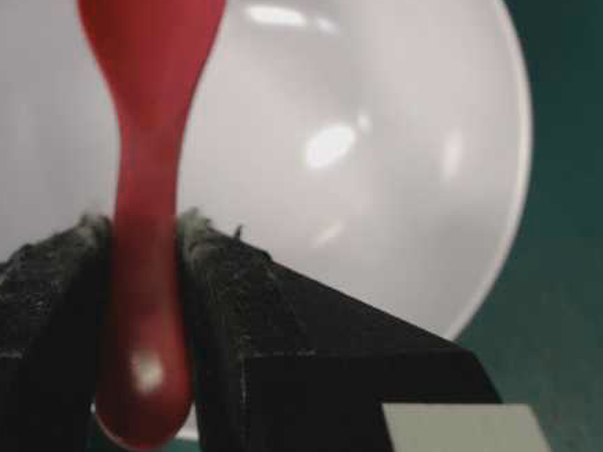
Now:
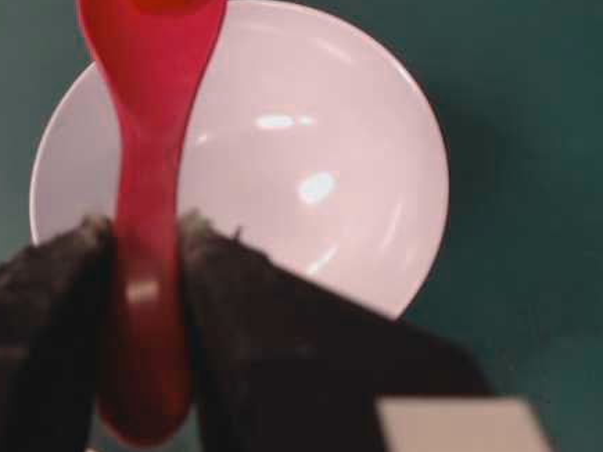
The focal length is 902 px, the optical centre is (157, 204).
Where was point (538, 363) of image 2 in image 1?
[598, 298]
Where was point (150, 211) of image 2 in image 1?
moved
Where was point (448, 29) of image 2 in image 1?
out of view
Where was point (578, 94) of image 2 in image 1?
out of view
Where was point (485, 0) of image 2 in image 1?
out of view
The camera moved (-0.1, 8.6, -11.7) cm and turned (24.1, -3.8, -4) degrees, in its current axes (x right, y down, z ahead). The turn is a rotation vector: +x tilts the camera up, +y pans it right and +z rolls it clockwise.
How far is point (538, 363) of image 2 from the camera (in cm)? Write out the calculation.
Match in image 1: (598, 298)
Lens distortion: small
With the camera's turn undone = (598, 298) rotated by (-24.1, 3.8, 4) degrees = (731, 781)
Disparity in y = 781 - 363 = 418 px
Pixels from centre = 781 - 204 = 577 px
Depth = (focal length × move down - pixels from centre × move ahead) / disparity = (902 × 8.6 - 577 × (-11.7)) / 418 = (7757.2 - (-6750.9)) / 418 = 14508.1 / 418 = 34.7 cm
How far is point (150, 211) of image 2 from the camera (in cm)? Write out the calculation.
Match in image 1: it moved, so can't triangulate
Depth ≈ 16.5 cm
